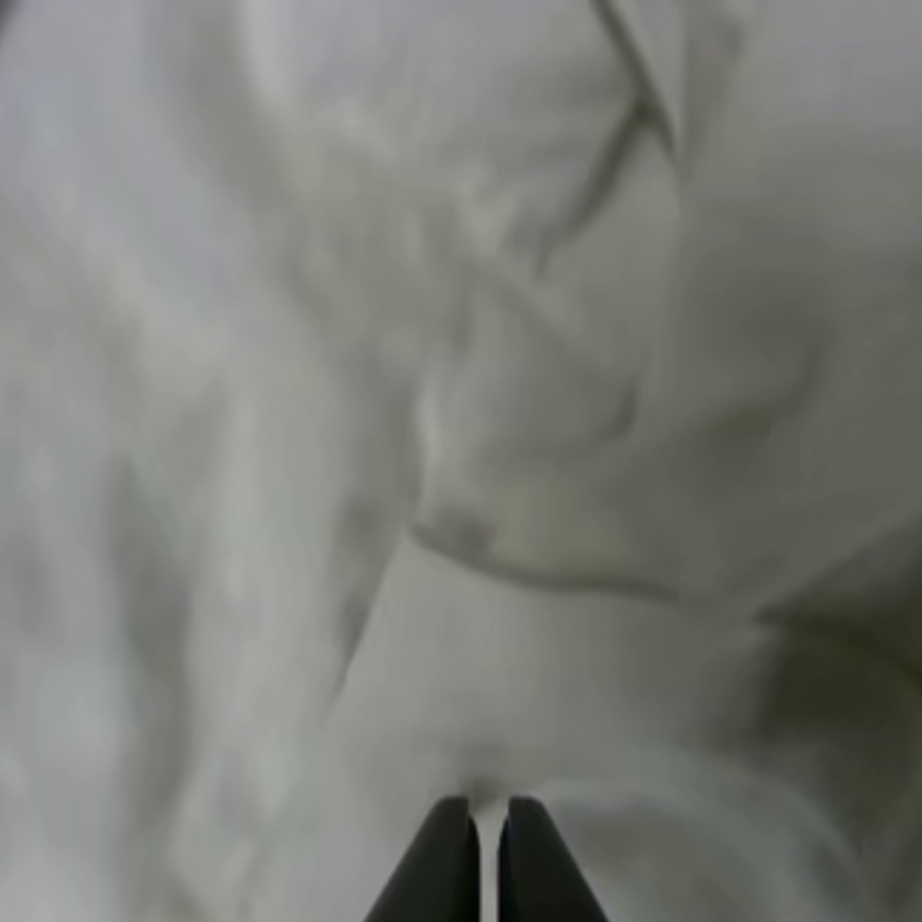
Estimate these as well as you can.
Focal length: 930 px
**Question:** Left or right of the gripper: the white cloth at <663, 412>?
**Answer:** Right, judging by the image.

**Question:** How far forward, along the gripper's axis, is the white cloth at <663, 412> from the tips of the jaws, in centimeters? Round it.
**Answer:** I'd say 4 cm.

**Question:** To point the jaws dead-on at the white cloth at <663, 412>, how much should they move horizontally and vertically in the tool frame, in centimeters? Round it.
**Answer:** The gripper should go 2 cm to the right and 3 cm up.

